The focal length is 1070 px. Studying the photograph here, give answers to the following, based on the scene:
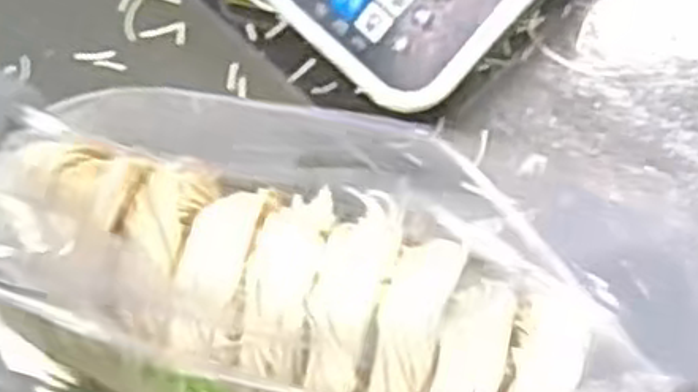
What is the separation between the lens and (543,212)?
1.821ft

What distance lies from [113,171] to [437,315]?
5.25 inches

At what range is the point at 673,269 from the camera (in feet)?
1.82

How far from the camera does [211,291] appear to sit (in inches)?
15.44

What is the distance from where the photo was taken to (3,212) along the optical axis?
0.38m

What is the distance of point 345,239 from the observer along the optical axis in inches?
16.12

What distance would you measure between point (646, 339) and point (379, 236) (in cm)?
20.0

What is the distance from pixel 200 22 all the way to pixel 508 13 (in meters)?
0.17

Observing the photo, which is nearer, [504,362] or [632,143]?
[504,362]

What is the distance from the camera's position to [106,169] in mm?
401

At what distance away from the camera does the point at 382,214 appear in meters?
0.41

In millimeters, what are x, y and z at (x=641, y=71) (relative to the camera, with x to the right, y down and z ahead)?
(163, -69, 589)

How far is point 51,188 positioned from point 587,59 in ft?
1.06

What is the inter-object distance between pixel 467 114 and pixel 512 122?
0.02m

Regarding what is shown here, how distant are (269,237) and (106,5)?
22.7cm

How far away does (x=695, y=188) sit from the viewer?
0.57 metres

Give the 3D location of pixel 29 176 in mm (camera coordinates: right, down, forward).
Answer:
(-116, -7, 387)

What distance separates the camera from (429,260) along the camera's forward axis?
413mm

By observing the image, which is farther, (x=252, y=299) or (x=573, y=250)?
(x=573, y=250)

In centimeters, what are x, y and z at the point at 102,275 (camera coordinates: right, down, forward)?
(-9.0, 2.9, 39.1)

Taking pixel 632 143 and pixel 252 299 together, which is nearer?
pixel 252 299
